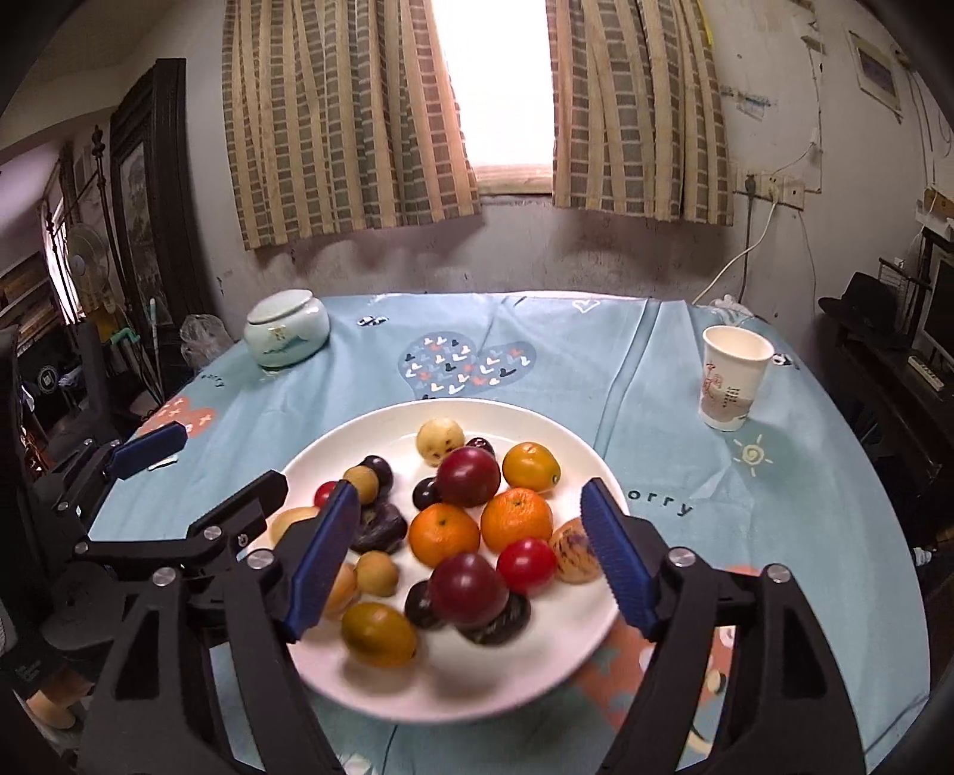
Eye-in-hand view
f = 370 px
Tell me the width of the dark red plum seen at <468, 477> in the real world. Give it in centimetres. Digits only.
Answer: 4.4
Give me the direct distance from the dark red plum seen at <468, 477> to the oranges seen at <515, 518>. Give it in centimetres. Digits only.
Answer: 4.0
